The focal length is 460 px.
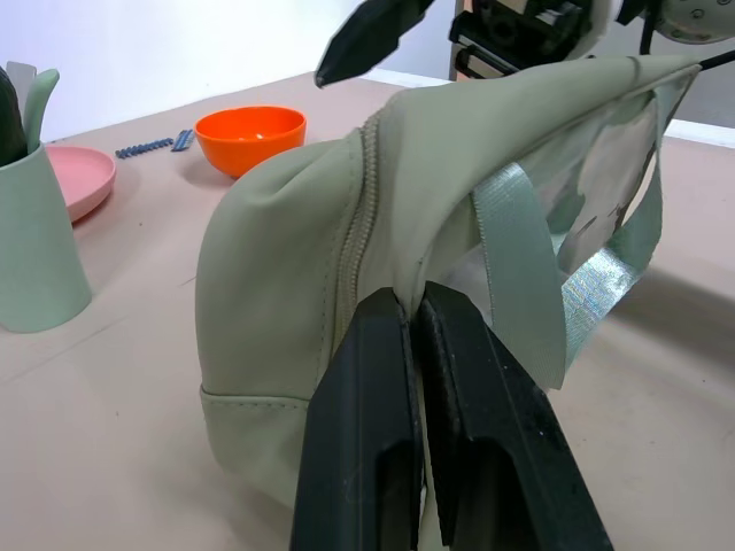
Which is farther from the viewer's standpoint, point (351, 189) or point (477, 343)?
point (351, 189)

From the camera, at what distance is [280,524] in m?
0.185

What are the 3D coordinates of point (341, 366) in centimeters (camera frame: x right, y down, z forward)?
(-0.4, 1.3, 6.8)

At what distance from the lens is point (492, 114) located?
0.105 metres

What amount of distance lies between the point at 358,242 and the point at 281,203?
0.021 meters

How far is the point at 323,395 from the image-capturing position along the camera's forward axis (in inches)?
2.60

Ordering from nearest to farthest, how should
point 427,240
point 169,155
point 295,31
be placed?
point 427,240 → point 169,155 → point 295,31

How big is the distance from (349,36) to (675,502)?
0.240 metres

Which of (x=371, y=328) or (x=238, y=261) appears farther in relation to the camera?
(x=238, y=261)

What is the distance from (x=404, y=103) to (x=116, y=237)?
338 mm

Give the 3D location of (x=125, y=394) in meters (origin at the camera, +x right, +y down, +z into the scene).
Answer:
(-0.130, 0.063, 0.243)

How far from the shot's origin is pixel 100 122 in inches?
24.35

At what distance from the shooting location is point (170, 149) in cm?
54.2

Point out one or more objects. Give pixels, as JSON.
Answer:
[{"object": "orange bowl", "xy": [252, 132]}]

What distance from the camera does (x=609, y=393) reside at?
0.238 meters

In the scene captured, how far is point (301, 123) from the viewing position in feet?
1.520

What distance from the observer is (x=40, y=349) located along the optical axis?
0.271 meters

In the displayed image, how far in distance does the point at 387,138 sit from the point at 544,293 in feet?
0.181
